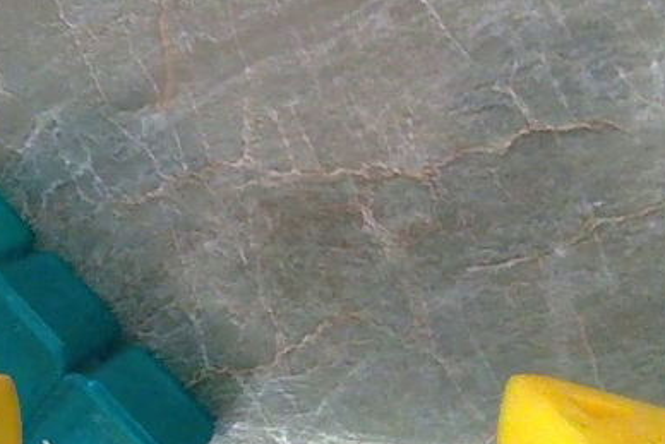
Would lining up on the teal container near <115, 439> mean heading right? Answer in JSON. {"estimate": false}
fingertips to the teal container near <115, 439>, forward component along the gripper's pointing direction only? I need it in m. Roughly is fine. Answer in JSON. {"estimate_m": 0.02}
